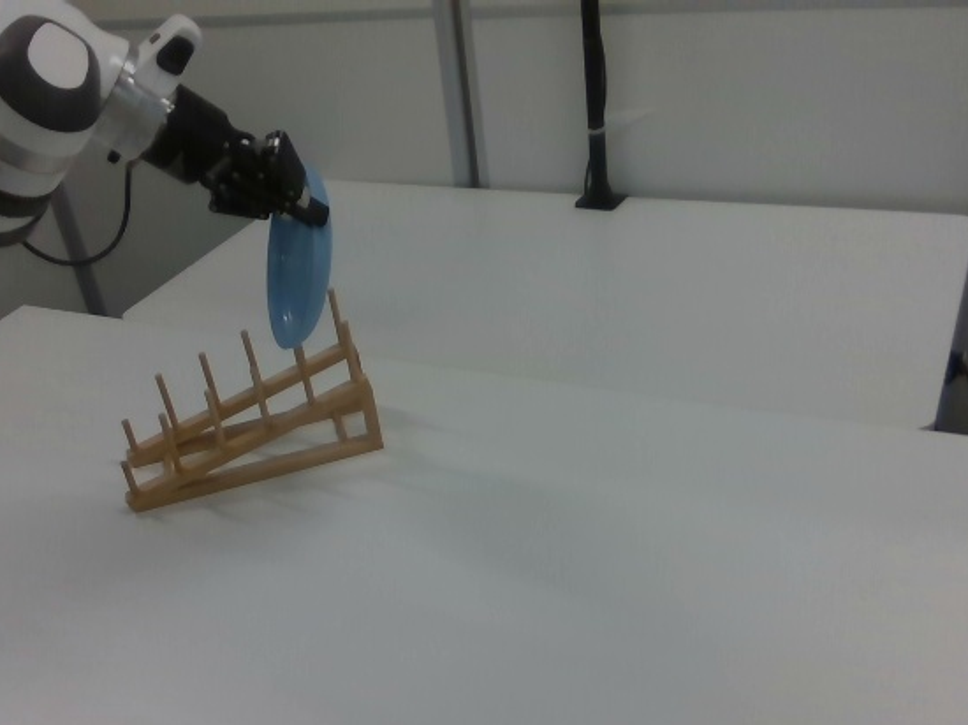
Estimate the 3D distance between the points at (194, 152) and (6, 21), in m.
0.180
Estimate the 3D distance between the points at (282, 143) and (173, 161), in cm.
9.8
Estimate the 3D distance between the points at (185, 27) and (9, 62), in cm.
16.4
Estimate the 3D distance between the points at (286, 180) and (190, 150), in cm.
9.1
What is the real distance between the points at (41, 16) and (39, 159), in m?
0.126
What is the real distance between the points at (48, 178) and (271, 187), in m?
0.215
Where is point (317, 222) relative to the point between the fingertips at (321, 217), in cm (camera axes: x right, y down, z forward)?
-0.3, 0.5, 0.0
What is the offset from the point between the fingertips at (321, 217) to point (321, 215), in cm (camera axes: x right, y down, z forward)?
0.2, 0.1, -1.4
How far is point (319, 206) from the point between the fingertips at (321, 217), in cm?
2.1
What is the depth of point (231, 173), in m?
0.977
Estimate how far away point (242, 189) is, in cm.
100.5
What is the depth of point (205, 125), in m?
0.943
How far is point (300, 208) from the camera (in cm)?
102.4
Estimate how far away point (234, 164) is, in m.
0.978
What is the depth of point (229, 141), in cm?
95.5
